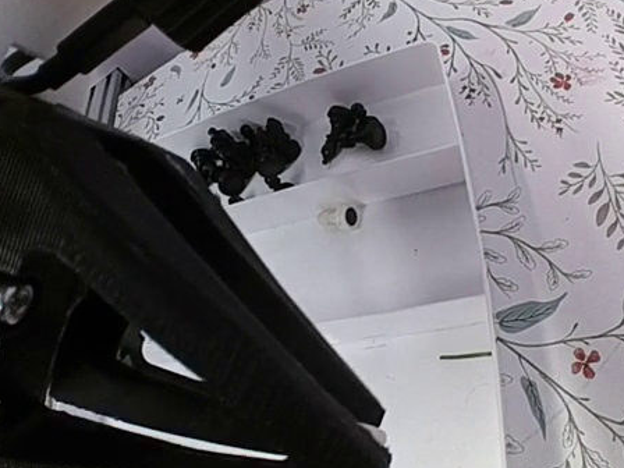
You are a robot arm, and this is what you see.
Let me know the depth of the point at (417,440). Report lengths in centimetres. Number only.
19.7
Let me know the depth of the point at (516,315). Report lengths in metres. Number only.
0.205
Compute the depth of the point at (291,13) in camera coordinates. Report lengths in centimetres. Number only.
41.4
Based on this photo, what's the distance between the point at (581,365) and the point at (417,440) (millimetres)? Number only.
81
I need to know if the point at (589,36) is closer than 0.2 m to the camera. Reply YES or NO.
NO.
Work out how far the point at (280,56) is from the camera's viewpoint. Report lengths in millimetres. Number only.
385
